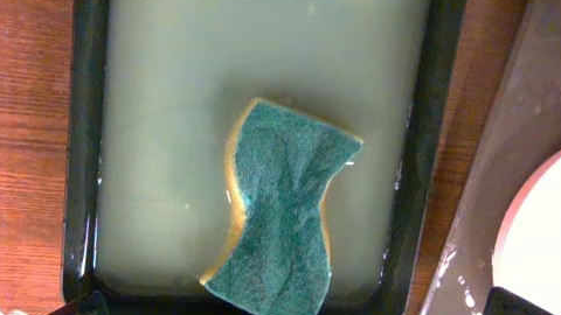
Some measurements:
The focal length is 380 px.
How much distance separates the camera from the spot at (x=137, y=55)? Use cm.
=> 22cm
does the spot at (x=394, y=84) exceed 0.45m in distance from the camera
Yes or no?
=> No
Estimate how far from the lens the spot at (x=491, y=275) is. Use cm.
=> 26cm
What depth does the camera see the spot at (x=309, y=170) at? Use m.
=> 0.21m
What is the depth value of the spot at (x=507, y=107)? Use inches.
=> 10in
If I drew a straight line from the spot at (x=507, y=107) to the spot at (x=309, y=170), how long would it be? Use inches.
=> 6in
